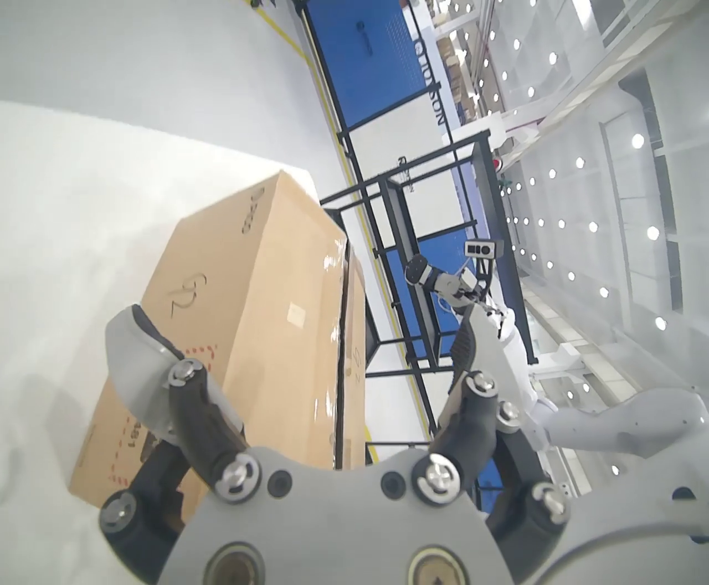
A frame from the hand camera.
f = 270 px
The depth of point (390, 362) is 281.4 cm.
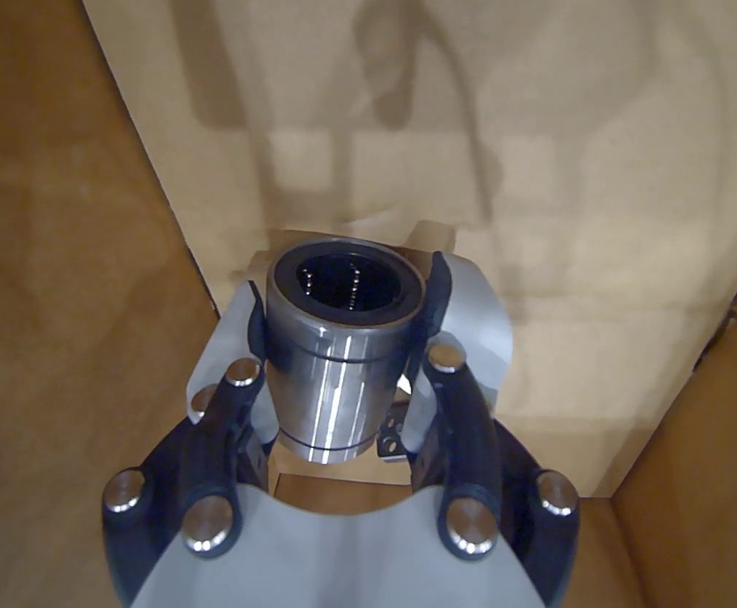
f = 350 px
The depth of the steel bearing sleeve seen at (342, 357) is 9.6 cm.
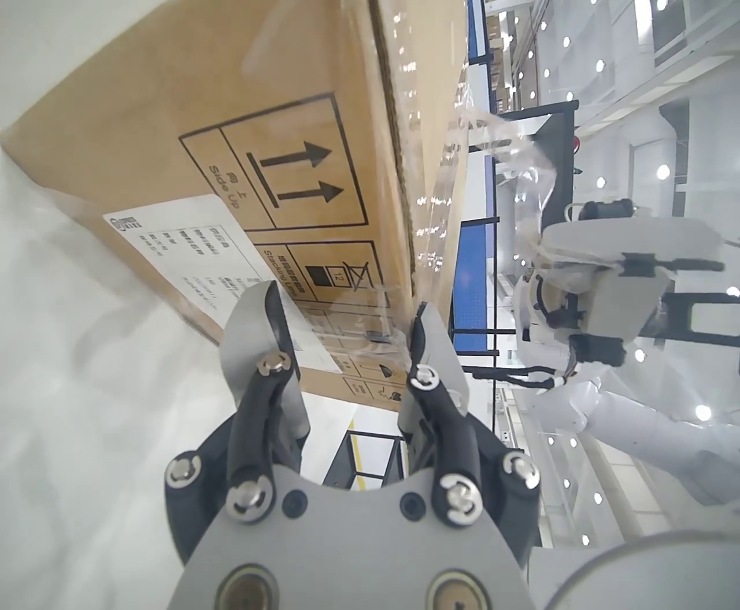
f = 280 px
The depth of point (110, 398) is 13.6 cm.
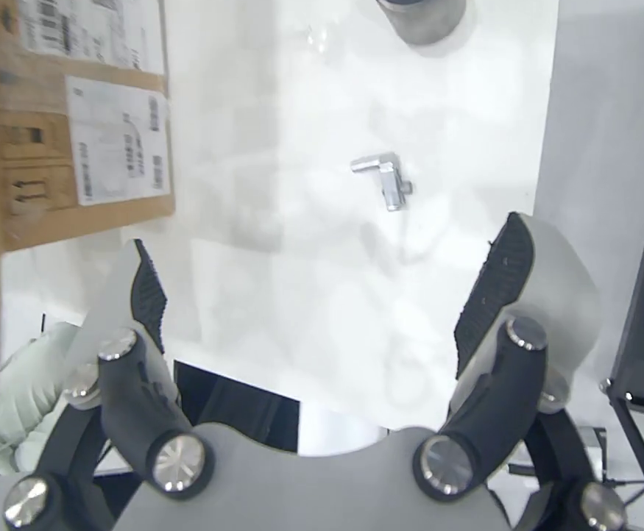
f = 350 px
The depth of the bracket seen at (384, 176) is 25.1 cm.
